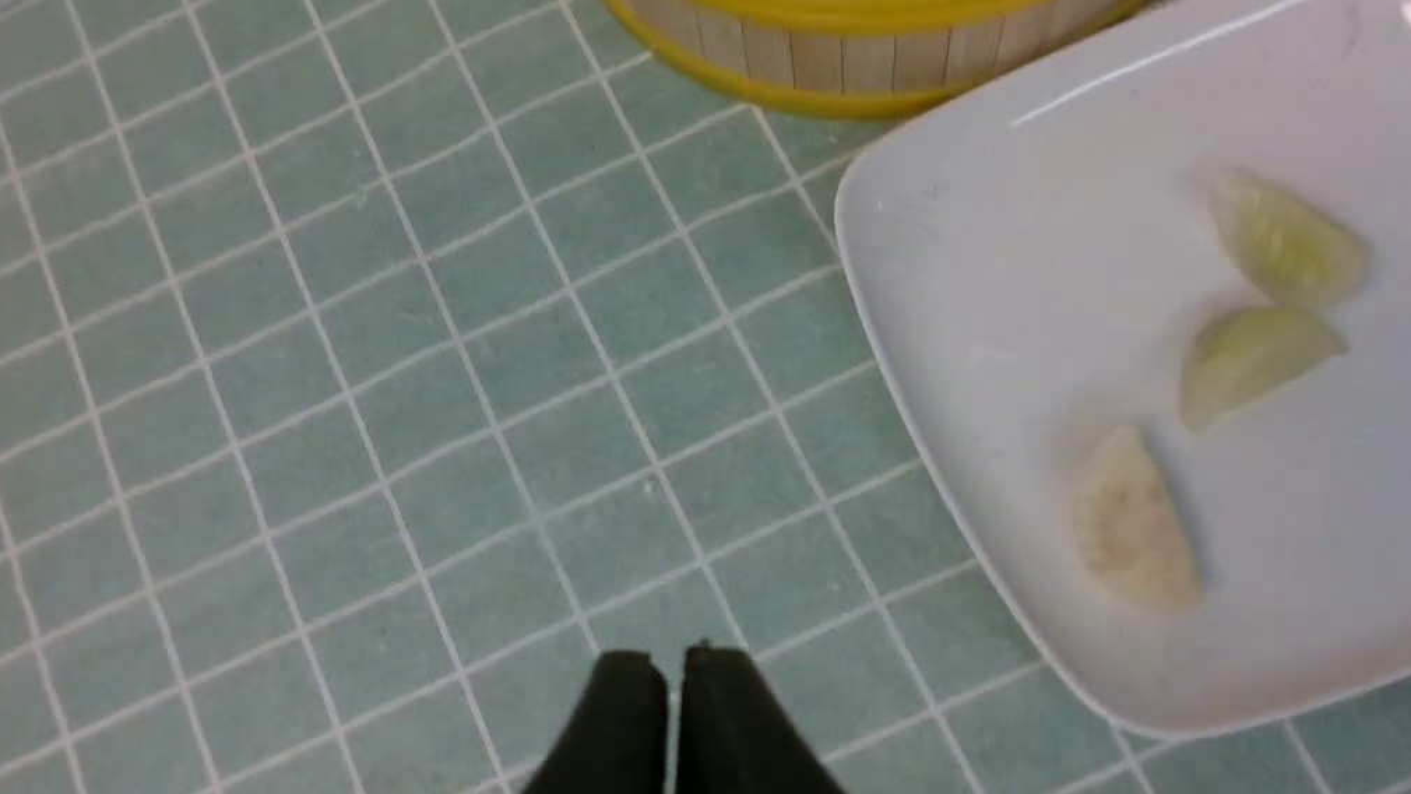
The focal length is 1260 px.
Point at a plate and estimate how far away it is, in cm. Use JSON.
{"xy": [1000, 192], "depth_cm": 45.0}
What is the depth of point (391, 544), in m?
0.461
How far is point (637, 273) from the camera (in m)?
0.473
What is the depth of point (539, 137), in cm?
49.7
